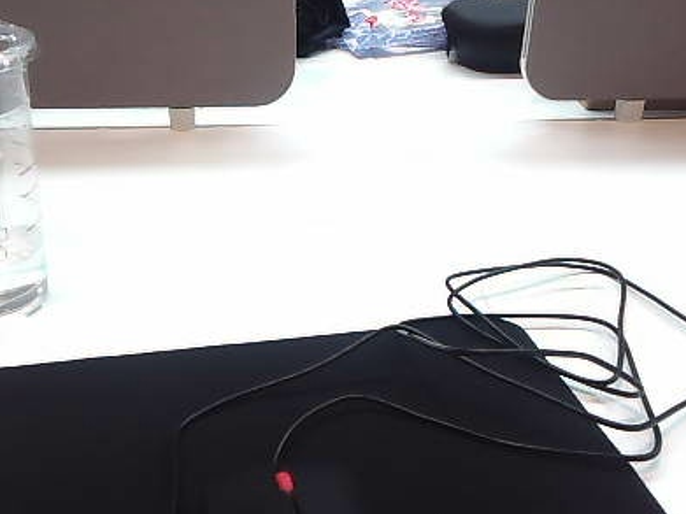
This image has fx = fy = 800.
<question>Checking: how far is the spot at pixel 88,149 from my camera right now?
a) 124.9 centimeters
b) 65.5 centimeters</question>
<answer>b)</answer>
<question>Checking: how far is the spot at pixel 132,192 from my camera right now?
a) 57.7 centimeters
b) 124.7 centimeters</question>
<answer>a)</answer>
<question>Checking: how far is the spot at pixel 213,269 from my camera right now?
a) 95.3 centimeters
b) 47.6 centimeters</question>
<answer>b)</answer>
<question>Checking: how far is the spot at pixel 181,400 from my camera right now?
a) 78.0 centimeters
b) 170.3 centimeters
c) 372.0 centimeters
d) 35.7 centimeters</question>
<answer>d)</answer>
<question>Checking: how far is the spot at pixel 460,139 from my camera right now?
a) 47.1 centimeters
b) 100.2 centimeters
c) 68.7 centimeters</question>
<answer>c)</answer>
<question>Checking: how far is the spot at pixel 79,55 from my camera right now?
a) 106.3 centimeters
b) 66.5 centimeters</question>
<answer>b)</answer>
